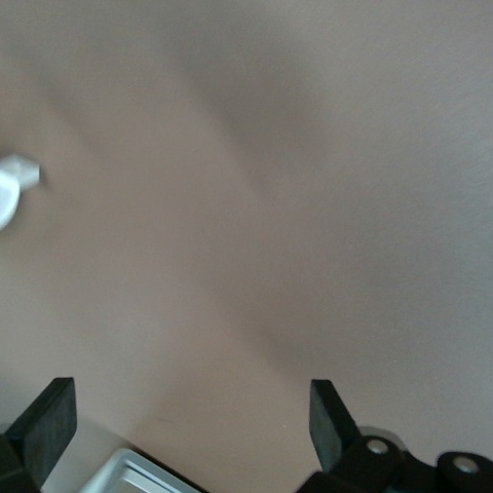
the white curved clip forward distance from tips along the approach axis	10.8cm
vertical error from the gripper's centerline to the white curved clip, wrist view	10.4cm up
end effector lateral offset to the white curved clip	12.7cm left
